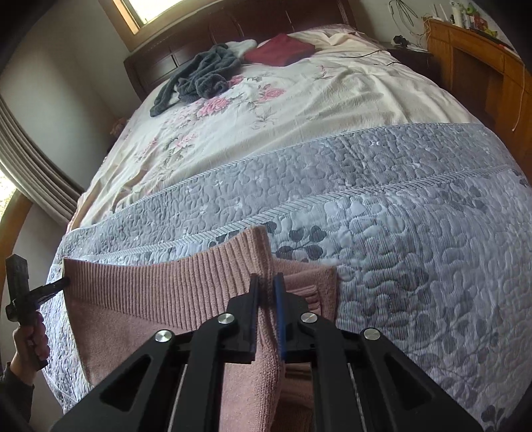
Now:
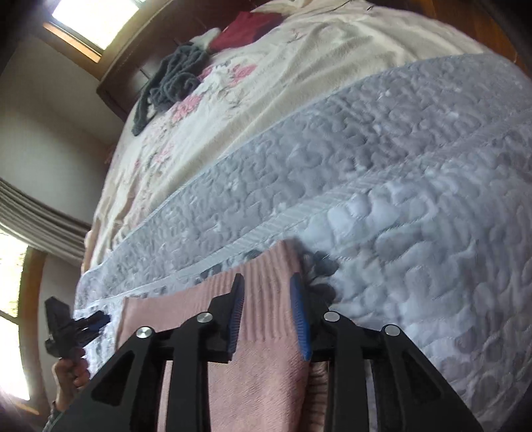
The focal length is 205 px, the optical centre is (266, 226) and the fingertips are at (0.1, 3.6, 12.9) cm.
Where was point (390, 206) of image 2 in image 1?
[361, 205]
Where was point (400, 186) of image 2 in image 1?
[368, 197]
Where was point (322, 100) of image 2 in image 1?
[332, 137]
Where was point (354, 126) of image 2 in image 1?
[350, 159]
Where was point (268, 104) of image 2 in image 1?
[293, 128]
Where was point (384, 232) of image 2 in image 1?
[355, 217]
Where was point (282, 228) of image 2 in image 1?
[292, 210]
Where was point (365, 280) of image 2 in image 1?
[341, 244]
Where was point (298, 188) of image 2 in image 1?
[307, 189]
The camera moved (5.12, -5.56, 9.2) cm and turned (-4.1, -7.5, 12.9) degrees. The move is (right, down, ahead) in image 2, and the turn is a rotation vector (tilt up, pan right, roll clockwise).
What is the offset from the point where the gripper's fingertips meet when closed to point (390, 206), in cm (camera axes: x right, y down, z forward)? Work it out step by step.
In image 1: (361, 205)
Lens distortion: too large to triangulate
Estimated depth ≈ 11.6 cm
Right of the camera ≈ 8.2 cm
Down from the camera ≈ -1.3 cm
From the fingertips = (right, down, depth) − fingertips = (8.2, -1.3, 11.6) − (0.1, 3.6, 12.9) = (8.1, -4.9, -1.3) cm
Is that point where the fingertips would close? no
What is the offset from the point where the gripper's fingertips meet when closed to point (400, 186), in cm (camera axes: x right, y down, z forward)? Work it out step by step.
In image 1: (368, 197)
Lens distortion: too large to triangulate
Estimated depth ≈ 11.9 cm
Right of the camera ≈ 9.4 cm
Down from the camera ≈ -2.8 cm
From the fingertips = (right, down, depth) − fingertips = (9.4, -2.8, 11.9) − (0.1, 3.6, 12.9) = (9.3, -6.4, -1.0) cm
Is that point where the fingertips would close? no
